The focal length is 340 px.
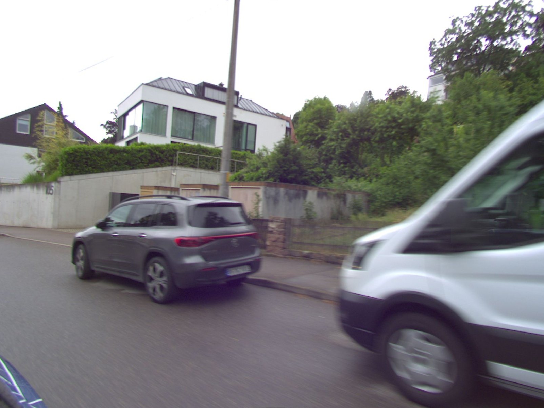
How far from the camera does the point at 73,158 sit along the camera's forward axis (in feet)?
64.9

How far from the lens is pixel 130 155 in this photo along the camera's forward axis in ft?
70.8

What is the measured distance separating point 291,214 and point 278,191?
3.30 ft

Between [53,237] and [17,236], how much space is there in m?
1.91

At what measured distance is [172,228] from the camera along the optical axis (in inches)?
207

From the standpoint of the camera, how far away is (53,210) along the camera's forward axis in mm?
19246

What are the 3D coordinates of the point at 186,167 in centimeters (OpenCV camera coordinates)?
(-588, -243, 2330)

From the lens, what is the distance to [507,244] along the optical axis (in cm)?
216

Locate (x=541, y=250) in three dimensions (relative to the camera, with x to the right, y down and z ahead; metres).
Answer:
(1.63, 0.27, 2.03)

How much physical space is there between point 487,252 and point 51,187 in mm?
22079

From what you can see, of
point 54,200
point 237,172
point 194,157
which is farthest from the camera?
point 237,172

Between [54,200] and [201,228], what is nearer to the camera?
[201,228]

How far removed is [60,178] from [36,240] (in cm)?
778

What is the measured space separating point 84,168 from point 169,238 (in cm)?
1795

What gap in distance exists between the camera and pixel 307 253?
877 cm

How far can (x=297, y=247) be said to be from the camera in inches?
366

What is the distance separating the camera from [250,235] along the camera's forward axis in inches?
225

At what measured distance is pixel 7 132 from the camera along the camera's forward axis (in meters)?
38.3

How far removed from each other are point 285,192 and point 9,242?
11.6 meters

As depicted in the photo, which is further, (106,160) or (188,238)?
(106,160)

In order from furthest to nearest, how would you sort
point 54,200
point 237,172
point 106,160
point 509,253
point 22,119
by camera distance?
point 22,119, point 237,172, point 106,160, point 54,200, point 509,253

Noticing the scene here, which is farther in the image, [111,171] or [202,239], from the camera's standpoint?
[111,171]

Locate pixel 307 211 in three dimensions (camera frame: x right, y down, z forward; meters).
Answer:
(1.44, 0.29, 13.73)
